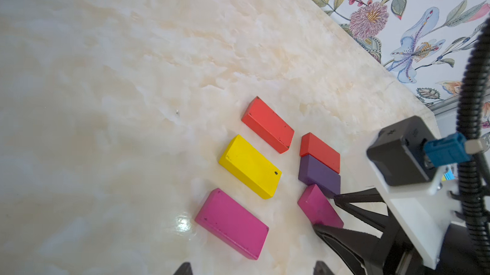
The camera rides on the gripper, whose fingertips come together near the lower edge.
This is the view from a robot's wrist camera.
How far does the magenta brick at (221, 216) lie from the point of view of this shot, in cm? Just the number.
16.4
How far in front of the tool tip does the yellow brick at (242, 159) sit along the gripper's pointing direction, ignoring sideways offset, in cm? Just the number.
10.8
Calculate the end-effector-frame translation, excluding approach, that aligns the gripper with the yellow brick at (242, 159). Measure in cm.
1.1 to the left, 0.0 up
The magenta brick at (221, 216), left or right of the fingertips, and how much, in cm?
2.6 to the left
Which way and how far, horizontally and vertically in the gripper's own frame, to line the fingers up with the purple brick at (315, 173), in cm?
7.2 to the right, 3.7 down
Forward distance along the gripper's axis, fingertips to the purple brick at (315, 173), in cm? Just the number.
14.6
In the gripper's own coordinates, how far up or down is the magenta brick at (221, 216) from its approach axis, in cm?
2.5 down
